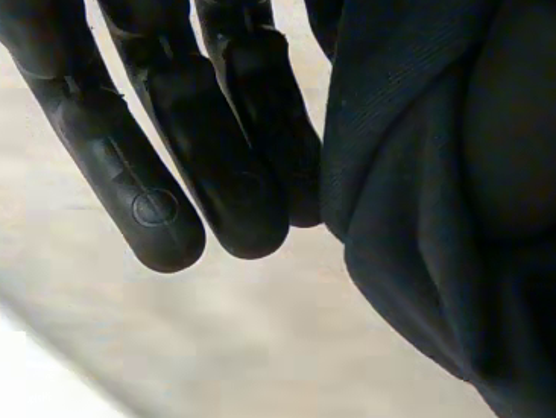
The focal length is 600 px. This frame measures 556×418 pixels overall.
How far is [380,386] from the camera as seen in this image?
18.89 inches

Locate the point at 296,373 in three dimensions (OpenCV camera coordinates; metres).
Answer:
(0.016, 0.137, 0.488)

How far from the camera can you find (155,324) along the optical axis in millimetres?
503

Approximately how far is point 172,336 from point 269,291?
94mm

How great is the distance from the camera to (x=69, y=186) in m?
0.50

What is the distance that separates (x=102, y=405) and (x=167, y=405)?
60mm

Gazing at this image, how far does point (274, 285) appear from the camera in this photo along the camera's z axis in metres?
0.48

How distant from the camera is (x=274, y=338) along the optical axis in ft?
1.59

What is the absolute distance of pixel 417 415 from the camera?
47.9 cm

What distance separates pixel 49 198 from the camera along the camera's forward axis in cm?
50.8

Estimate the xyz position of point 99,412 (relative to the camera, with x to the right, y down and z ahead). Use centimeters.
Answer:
(-15.6, 17.9, 52.0)

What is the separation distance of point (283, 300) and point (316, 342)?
0.04 metres

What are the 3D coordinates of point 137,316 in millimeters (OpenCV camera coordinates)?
(-118, 92, 505)

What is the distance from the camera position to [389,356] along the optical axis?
475 mm

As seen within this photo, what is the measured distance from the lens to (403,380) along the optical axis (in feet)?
1.56
